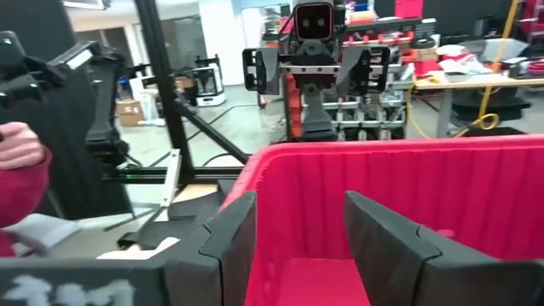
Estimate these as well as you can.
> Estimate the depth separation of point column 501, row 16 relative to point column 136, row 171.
9.1 feet
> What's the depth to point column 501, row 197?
1.2 feet
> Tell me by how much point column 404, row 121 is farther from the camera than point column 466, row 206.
5.6 feet
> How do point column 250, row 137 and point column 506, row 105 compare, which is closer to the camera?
point column 506, row 105
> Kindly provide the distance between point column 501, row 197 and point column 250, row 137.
10.3 feet
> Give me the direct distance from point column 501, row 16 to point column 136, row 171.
15.6 feet
